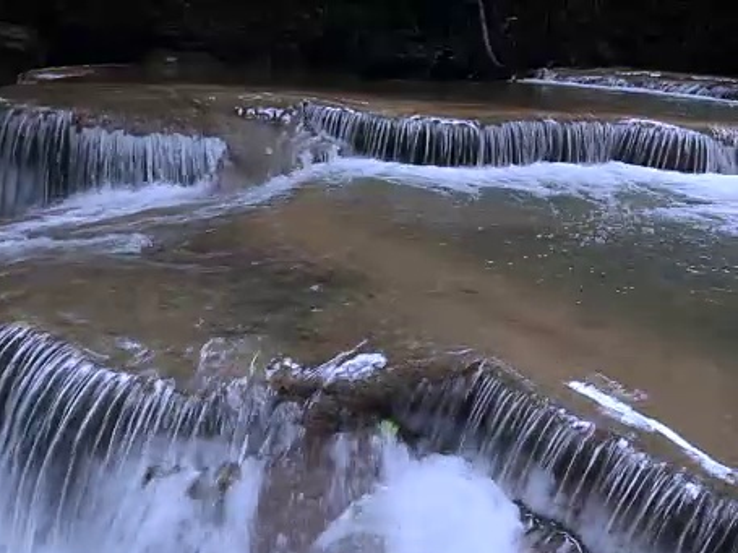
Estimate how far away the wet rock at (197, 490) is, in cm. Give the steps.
Edges: (142, 477), (239, 477)
Physical size ≈ 34.0 cm
Size in the image = 239 - 142 = 97 px
Focal length ≈ 1110 px
Depth = focal length · physical size / size in the image = 1110 · 34.0 / 97 = 389.1 cm
